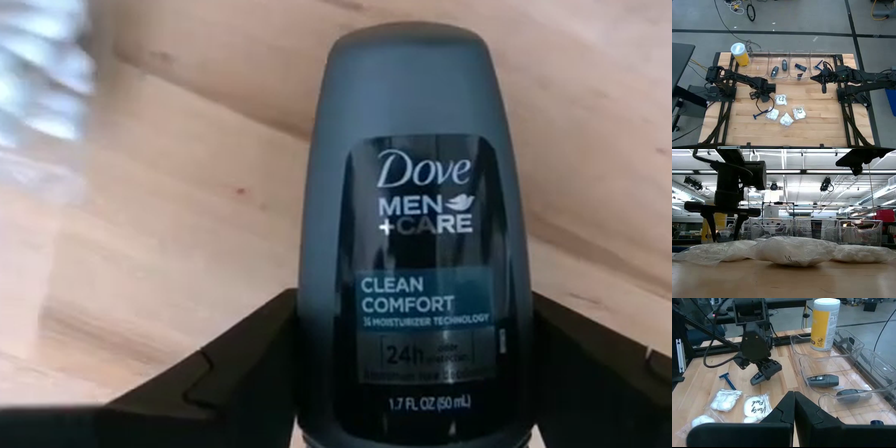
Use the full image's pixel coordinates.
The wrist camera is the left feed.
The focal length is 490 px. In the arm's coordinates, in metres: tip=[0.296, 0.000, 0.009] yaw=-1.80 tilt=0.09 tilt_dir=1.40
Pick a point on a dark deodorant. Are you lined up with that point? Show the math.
Dark deodorant: pixel (417, 241)
Going straight down, the gripper lands at: (412, 316)
Offset right in the image ≈ 0.000 m
Offset up in the image ≈ 0.027 m
Image right, in the arm's axes = (cos(yaw), sin(yaw)) = (cos(-1.80), sin(-1.80)) = (-0.227, -0.974)
Image up, in the arm's axes = (-sin(yaw), cos(yaw)) = (0.974, -0.227)
Move = offset right × image right + offset up × image up = 0.000 × (-0.227, -0.974) + 0.027 × (0.974, -0.227) = (0.026, -0.006) m
Target = tip + move = (0.296, 0.000) + (0.026, -0.006) = (0.322, -0.006) m
Length of the move = √(0.026² + (-0.006)²) = 0.027 m
Lined up (within 0.02 m)? 0.027 ≥ 0.02, so no
